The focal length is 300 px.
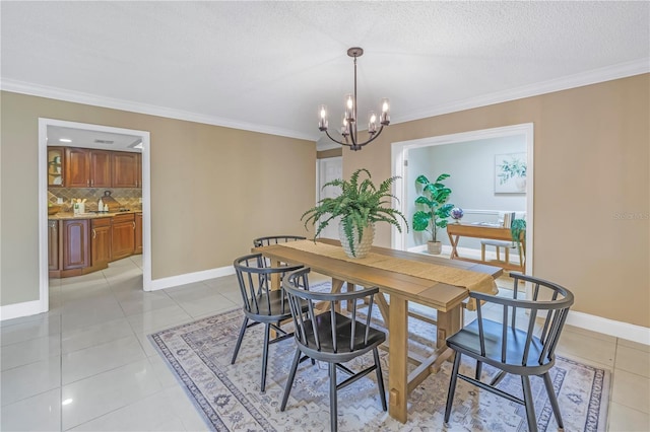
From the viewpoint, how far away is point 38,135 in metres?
3.09

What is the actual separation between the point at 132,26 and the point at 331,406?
265 centimetres

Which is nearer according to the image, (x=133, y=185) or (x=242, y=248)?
(x=242, y=248)

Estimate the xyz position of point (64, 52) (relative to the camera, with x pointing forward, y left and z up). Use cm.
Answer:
(234, 205, 129)

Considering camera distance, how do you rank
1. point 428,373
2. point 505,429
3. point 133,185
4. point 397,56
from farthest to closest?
point 133,185, point 397,56, point 428,373, point 505,429

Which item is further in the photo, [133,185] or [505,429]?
[133,185]

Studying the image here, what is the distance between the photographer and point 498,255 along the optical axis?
5121mm

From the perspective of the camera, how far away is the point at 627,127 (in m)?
2.57

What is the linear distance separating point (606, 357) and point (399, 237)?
2518 mm

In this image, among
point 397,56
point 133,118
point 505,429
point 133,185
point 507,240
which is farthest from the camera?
point 133,185

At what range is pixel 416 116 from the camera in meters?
4.02

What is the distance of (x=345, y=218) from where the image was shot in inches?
86.7

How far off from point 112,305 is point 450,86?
4.41 metres

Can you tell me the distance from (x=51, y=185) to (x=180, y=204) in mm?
3245

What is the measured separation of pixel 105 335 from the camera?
2658 millimetres

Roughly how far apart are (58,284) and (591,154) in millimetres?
6553

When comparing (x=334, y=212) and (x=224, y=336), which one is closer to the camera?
(x=334, y=212)

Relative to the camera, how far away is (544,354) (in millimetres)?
1446

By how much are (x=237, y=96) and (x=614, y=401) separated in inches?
160

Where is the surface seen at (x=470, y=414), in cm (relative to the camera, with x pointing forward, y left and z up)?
(171, -84, -115)

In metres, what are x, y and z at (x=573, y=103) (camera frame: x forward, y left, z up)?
(2.83, -2.37, 1.07)

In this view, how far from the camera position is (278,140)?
16.7ft

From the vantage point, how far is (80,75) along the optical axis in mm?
2779
